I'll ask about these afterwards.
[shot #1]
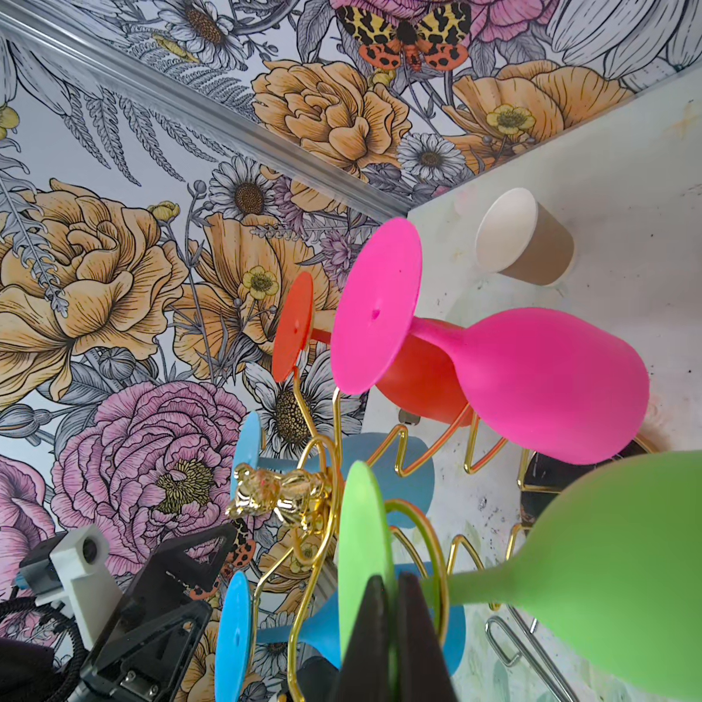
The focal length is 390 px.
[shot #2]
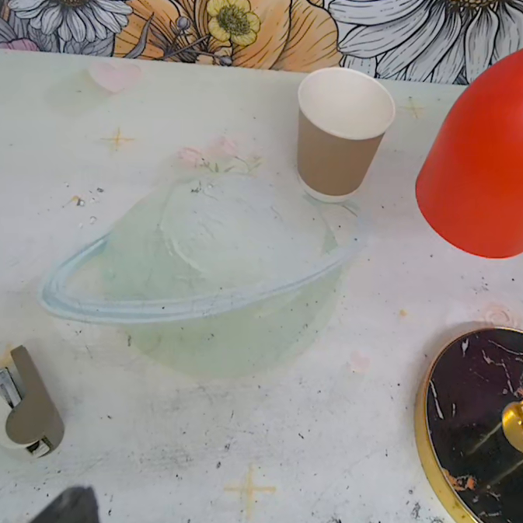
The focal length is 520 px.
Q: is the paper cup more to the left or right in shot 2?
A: right
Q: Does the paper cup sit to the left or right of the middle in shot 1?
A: right
